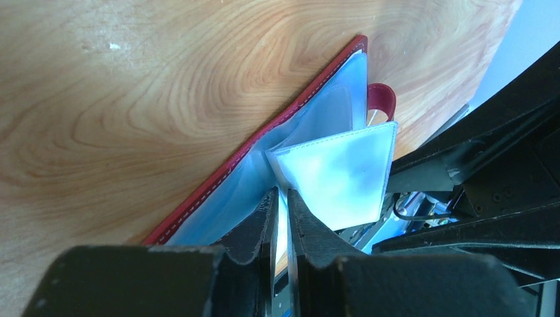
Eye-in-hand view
**Is the spot at pixel (469, 123) out past 7 centimetres from the camera? Answer yes or no.**
Yes

**What is the depth value of the spot at pixel (422, 21), in cm? Reply in plain English.**
It's 20.8 centimetres away.

**I want the one farther from the camera, the spot at pixel (230, 57) or the spot at pixel (51, 81). Reply in plain English.**
Probably the spot at pixel (230, 57).

**Tell me how far into the scene the spot at pixel (23, 164) sits, measured from the camera. (Unit: cm) Reply in plain English.**
It's 6.6 centimetres away.

**What's the distance to the spot at pixel (104, 232) from the camera position, in cm? Reply in plain English.**
The spot at pixel (104, 232) sits about 9.1 centimetres away.

